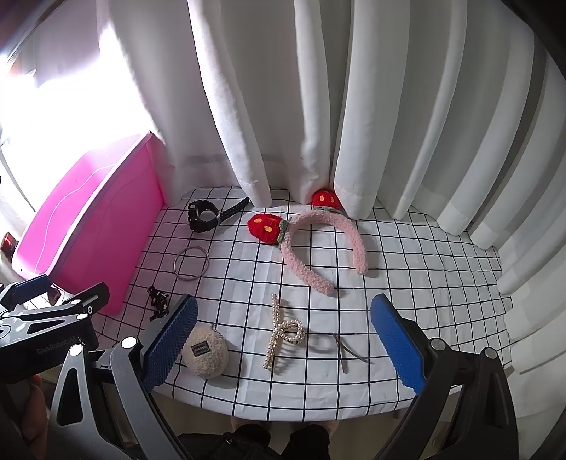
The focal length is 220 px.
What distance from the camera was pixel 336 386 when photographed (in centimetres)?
25.2

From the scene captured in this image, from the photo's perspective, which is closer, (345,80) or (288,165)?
(345,80)

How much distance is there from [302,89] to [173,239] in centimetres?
36.4

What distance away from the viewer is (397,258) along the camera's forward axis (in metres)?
0.377

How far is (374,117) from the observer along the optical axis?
260 mm

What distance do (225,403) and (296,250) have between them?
0.281m

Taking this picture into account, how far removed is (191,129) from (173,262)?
275 mm

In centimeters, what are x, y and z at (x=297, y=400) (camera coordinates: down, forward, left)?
(21.7, 24.1, -1.8)

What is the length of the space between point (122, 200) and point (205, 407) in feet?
1.165

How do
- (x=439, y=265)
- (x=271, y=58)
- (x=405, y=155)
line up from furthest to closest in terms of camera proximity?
(x=439, y=265) → (x=405, y=155) → (x=271, y=58)

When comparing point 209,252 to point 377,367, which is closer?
point 377,367

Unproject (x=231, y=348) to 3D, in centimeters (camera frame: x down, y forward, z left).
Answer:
(15.7, 28.6, 7.7)

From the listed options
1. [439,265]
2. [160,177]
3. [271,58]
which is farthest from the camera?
[160,177]

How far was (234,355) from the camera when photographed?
28.0 cm

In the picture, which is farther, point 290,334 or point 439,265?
point 439,265

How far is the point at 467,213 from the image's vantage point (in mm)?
350

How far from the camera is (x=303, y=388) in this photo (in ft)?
0.826

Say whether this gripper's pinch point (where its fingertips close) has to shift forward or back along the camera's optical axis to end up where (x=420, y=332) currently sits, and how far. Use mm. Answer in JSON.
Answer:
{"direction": "back", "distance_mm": 57}

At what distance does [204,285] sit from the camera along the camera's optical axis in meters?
0.347

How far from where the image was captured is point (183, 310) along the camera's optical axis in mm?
93

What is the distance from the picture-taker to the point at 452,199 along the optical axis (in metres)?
0.369

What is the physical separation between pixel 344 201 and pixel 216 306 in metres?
0.302

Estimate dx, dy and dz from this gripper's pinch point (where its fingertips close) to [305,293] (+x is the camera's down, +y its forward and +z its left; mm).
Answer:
(46, 213, -33)

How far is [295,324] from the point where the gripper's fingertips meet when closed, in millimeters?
176

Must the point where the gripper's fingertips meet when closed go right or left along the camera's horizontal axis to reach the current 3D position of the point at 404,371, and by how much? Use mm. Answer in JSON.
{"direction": "right", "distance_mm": 48}

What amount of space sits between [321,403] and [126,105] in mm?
621

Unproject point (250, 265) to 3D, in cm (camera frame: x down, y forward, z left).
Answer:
(4.1, 37.0, 5.7)
